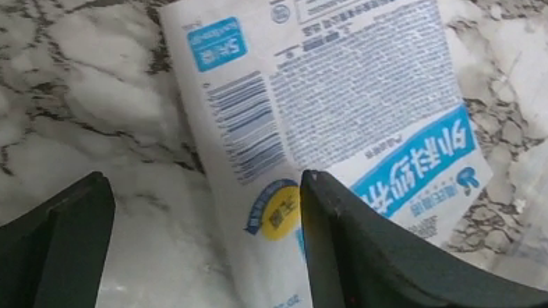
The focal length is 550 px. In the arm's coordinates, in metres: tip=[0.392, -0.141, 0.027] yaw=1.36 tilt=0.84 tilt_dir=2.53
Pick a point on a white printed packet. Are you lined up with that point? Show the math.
White printed packet: at (314, 66)
Going straight down, the gripper lands at: (188, 172)
Gap right in the image ≈ 0.040 m
Gap up in the image ≈ 0.030 m
Image right, in the arm's axes = (cos(yaw), sin(yaw)) = (cos(1.36), sin(1.36)) = (0.209, 0.978)
Image up, in the arm's axes = (-sin(yaw), cos(yaw)) = (-0.978, 0.209)
Move = gap right * image right + gap up * image up = 0.040 * (0.209, 0.978) + 0.030 * (-0.978, 0.209) = (-0.021, 0.045) m
Goal = tip + move = (0.392, -0.141) + (-0.021, 0.045) = (0.371, -0.096) m
Length of the move = sqrt((-0.021)^2 + 0.045^2) = 0.050 m
Lined up (within 0.02 m)? 0.050 >= 0.02, so no
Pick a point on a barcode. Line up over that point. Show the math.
Barcode: at (240, 103)
Going straight down, the gripper lands at: (188, 172)
Gap right in the image ≈ 0.015 m
Gap up in the image ≈ 0.020 m
Image right, in the arm's axes = (cos(yaw), sin(yaw)) = (cos(1.36), sin(1.36)) = (0.209, 0.978)
Image up, in the arm's axes = (-sin(yaw), cos(yaw)) = (-0.978, 0.209)
Move = gap right * image right + gap up * image up = 0.015 * (0.209, 0.978) + 0.020 * (-0.978, 0.209) = (-0.016, 0.019) m
Goal = tip + move = (0.392, -0.141) + (-0.016, 0.019) = (0.376, -0.122) m
Length of the move = sqrt((-0.016)^2 + 0.019^2) = 0.025 m
Lined up before moving (within 0.02 m)? 0.025 >= 0.02, so no
